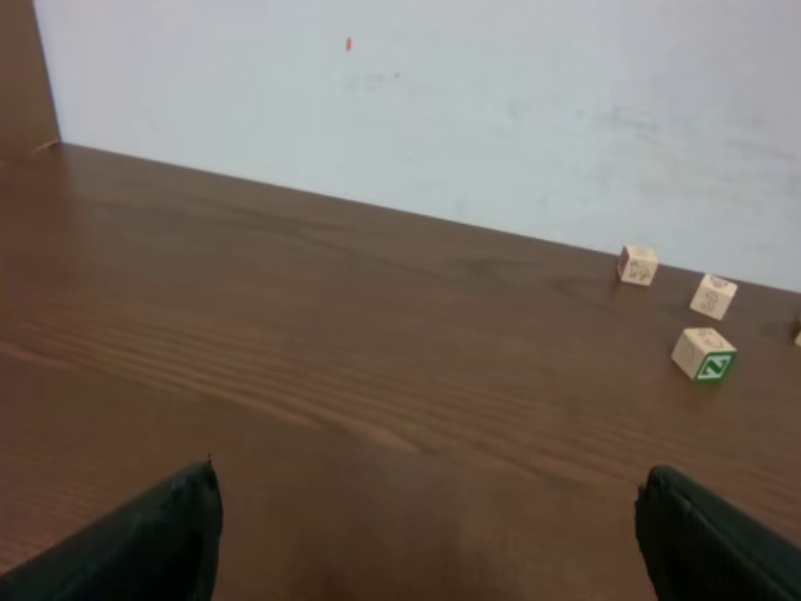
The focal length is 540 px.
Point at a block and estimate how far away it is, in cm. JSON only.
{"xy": [703, 353], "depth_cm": 41.5}
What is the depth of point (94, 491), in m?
0.27
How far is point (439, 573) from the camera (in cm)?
26.2
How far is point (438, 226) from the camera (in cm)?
60.8
